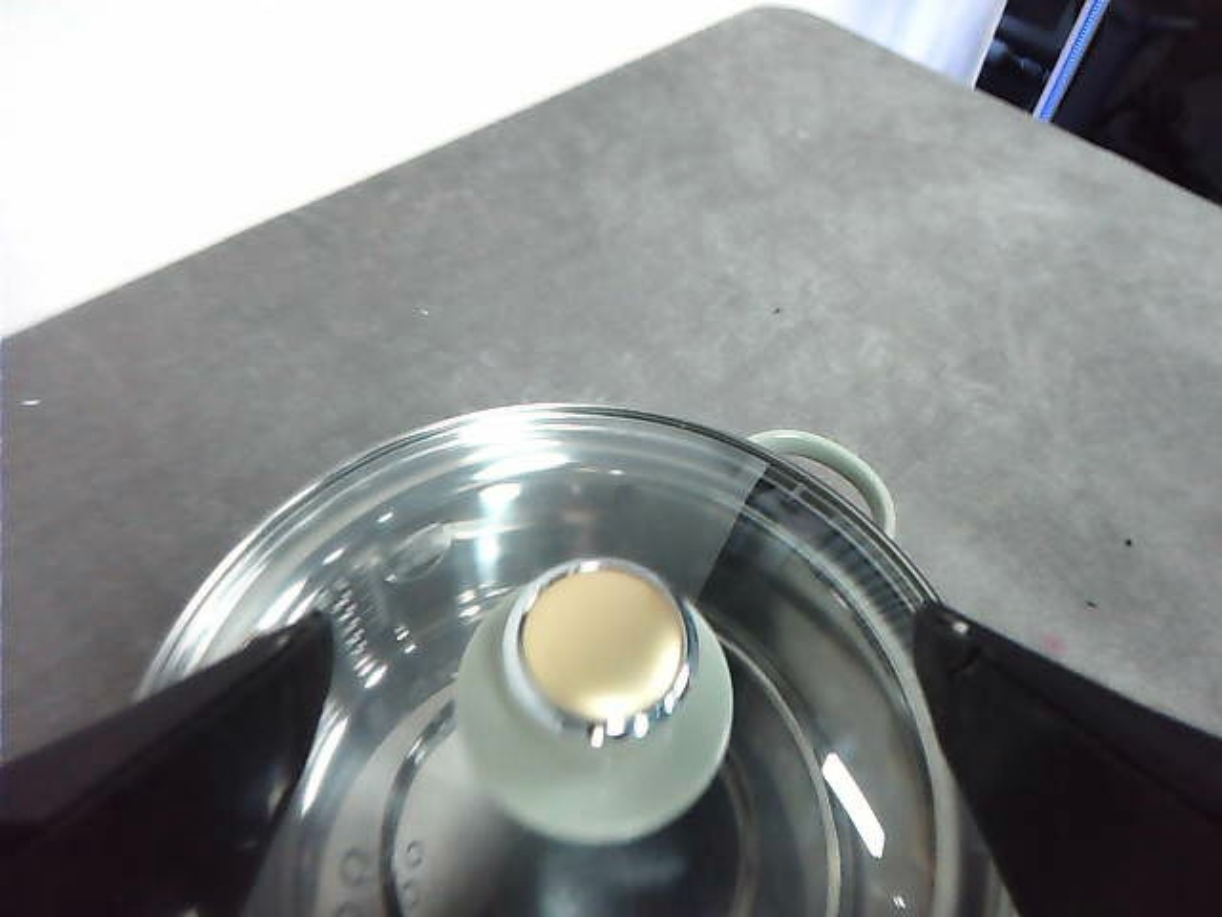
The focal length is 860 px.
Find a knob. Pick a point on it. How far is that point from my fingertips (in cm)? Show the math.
Where the fingertips would meet: at (624, 635), depth ~ 13.3 cm
Knob: at (598, 692), depth ~ 19.7 cm
Ahead = object depth - fingertip depth = 19.7 - 13.3 = 6.4 cm
Right of the fingertips ~ -0.6 cm
Down from the fingertips ~ 2.6 cm
Distance = sqrt(ahead**2 + right**2 + down**2) = sqrt(6.4**2 + (-0.6)**2 + 2.6**2) = 6.9 cm
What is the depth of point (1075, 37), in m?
0.996
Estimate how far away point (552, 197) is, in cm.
61.9
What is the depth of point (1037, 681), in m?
0.103
